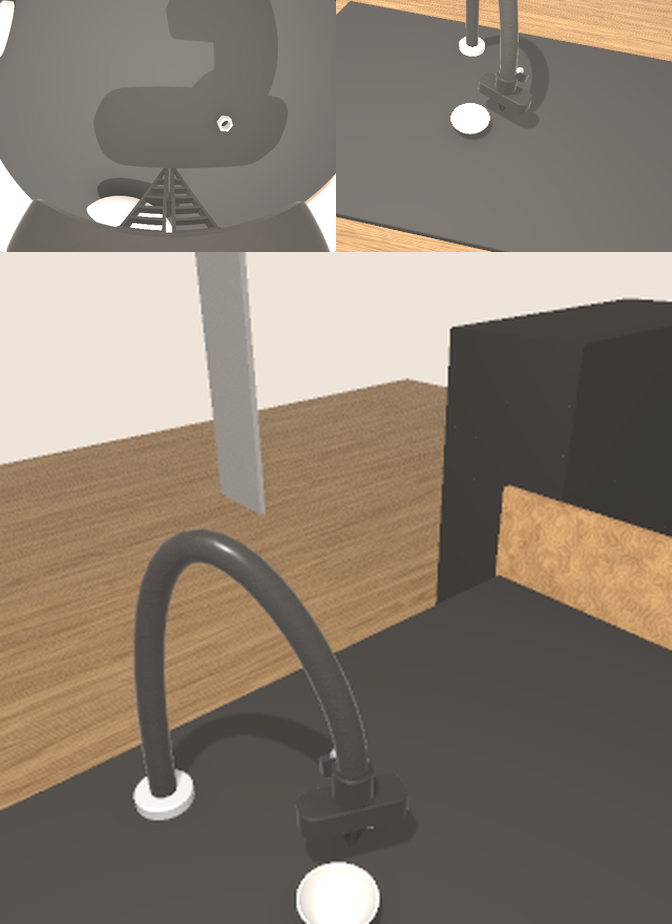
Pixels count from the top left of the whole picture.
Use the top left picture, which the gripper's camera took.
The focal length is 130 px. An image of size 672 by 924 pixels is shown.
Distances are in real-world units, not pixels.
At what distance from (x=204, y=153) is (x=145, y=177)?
2.31 inches

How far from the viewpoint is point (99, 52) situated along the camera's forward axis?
6.8 centimetres

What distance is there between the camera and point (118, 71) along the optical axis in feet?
0.244

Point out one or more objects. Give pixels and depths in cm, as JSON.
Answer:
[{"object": "bowl", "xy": [120, 215], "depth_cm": 14.9}, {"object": "nut", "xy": [227, 125], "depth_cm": 8.6}]

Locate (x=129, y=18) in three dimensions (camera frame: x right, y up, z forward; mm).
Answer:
(-24, 66, 59)

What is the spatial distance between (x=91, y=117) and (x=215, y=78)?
93mm

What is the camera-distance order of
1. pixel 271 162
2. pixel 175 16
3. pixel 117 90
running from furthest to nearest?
pixel 271 162
pixel 117 90
pixel 175 16

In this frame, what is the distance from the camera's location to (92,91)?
0.080m

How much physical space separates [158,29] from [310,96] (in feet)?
0.490

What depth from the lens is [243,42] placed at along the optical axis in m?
0.062

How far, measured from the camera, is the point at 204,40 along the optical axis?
64 millimetres

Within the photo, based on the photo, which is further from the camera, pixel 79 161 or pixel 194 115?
pixel 79 161

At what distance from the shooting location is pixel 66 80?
7.6 cm

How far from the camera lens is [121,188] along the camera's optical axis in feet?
0.416

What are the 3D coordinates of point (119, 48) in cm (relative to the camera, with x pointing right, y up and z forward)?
(-3.0, 4.8, 6.8)

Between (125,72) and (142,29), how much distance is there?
3.0 cm

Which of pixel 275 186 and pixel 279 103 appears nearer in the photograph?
pixel 279 103

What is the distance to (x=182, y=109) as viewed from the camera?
0.085m
